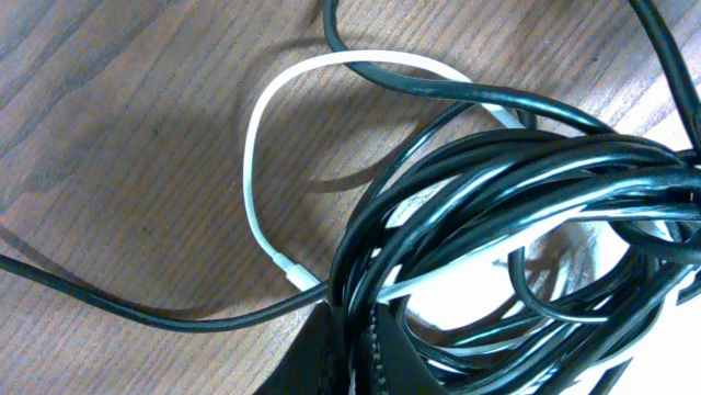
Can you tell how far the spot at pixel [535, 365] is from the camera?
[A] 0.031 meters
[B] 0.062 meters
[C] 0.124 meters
C

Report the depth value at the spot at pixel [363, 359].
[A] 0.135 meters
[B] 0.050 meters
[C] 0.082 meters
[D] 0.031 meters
C

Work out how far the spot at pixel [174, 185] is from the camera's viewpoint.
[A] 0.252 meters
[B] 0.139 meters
B

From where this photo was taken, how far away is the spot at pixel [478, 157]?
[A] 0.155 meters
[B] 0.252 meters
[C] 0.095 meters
C

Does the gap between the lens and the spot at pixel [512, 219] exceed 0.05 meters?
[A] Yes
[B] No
A

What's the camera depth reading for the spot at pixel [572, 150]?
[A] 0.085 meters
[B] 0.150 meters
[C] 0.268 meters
A

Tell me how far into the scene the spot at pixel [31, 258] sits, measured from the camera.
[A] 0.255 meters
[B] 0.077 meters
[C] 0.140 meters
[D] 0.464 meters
C

